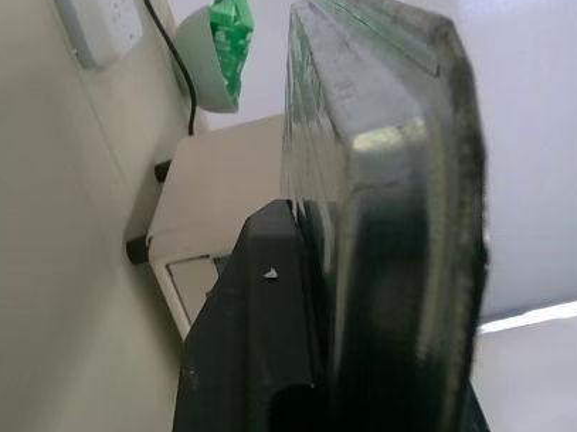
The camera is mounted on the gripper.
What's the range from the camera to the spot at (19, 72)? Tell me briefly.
The depth is 25.9 centimetres.

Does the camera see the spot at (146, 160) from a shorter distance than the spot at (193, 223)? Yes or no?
No

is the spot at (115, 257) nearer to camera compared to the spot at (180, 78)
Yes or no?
Yes

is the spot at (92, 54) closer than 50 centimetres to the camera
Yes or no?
Yes

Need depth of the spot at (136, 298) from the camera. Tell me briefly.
About 35.7 centimetres.

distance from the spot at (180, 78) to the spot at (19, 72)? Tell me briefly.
I'd say 33.6 centimetres.

